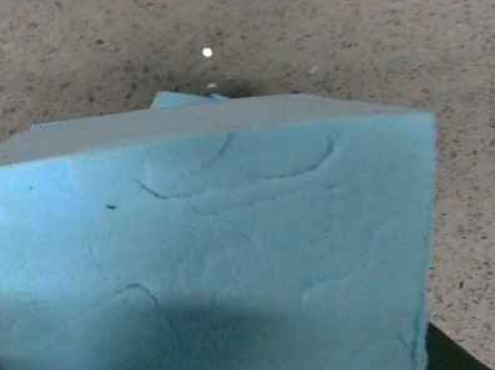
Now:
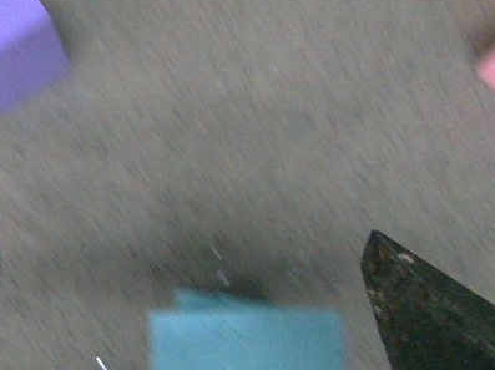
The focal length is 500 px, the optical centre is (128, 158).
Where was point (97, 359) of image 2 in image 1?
hidden
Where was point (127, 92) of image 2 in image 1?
out of view
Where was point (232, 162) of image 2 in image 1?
out of view
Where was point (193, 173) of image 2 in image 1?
out of view
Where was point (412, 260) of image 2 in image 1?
on the gripper
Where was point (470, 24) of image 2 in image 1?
out of view
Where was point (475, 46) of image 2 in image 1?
out of view
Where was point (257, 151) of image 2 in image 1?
out of view
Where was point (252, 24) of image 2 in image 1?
out of view
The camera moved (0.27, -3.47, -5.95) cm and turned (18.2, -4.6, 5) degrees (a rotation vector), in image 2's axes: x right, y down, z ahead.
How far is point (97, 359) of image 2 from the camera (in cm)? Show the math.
In image 1: hidden, so can't triangulate
Depth ≈ 27.3 cm
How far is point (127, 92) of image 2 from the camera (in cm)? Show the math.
In image 1: out of view, so can't triangulate
Depth ≈ 32.7 cm
